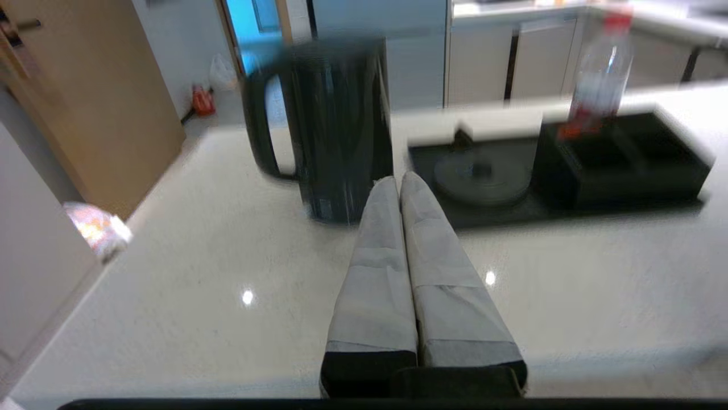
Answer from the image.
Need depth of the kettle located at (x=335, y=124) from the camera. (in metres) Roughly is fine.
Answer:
Approx. 0.4 metres
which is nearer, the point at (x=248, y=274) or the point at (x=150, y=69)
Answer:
The point at (x=248, y=274)
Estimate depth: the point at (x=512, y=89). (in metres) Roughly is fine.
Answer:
Approx. 2.0 metres
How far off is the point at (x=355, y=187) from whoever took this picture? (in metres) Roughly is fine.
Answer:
Approx. 0.5 metres
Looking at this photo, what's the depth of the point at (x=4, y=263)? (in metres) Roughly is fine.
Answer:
Approx. 1.3 metres
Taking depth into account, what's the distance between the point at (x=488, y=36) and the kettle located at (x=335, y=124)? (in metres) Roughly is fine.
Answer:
Approx. 1.8 metres
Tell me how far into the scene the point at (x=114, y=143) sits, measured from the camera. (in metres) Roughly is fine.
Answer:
Approx. 2.1 metres
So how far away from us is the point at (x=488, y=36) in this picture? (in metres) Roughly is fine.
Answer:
Approx. 1.9 metres
